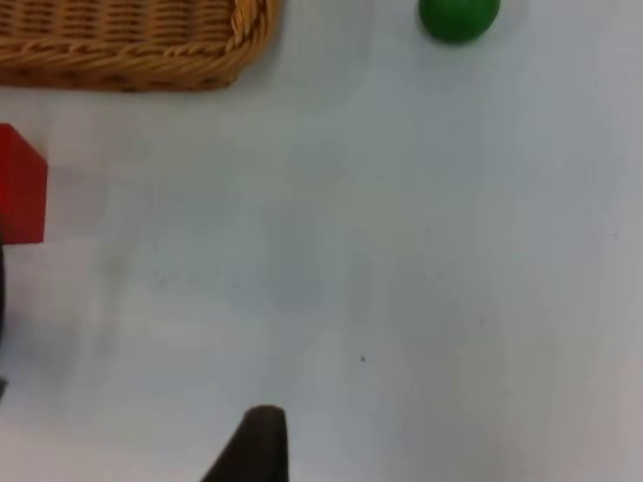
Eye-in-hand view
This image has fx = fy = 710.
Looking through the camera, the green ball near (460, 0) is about 39 centimeters away.
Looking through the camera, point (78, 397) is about 36 centimeters away.
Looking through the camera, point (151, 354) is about 37 centimeters away.
